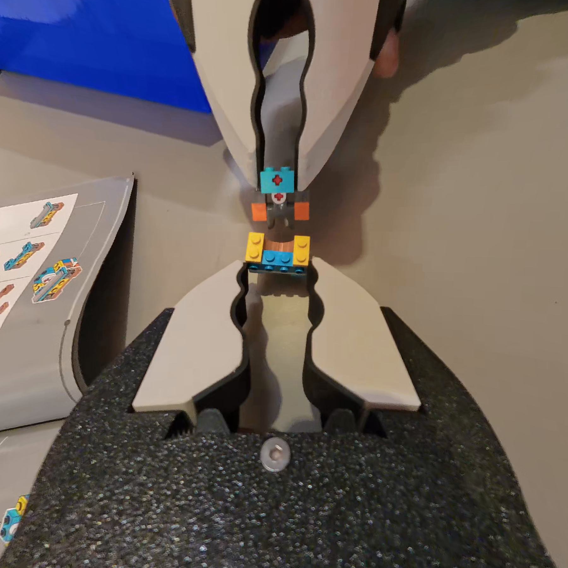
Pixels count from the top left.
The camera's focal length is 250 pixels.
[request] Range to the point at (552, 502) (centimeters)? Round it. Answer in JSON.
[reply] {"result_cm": 12}
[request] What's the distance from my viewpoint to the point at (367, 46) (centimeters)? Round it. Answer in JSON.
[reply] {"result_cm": 9}
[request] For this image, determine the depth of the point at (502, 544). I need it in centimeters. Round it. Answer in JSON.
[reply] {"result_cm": 4}
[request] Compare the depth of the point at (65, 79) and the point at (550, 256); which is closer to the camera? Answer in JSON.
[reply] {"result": "point at (550, 256)"}
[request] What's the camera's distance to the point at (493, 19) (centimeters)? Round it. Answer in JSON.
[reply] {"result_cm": 21}
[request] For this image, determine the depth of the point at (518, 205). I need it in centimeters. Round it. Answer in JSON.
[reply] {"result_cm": 16}
